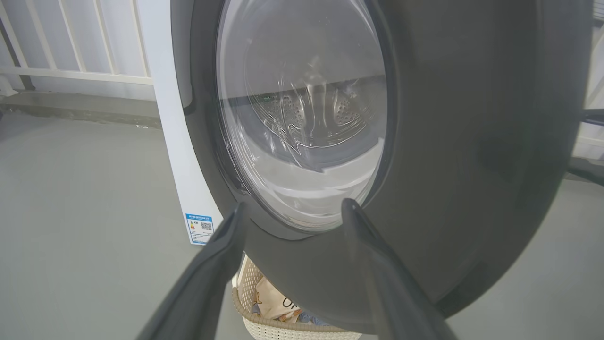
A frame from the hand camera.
How far would I have to move to get from the white railing at (x=70, y=71) to pixel (x=447, y=192) in a straight line in meters?

1.669 metres.

How far off is the white railing at (x=70, y=71) from whoever took this picture in meters?

1.109 metres.

If I'm looking through this camera, how far away is pixel (x=142, y=102) in meters?

1.286 metres.

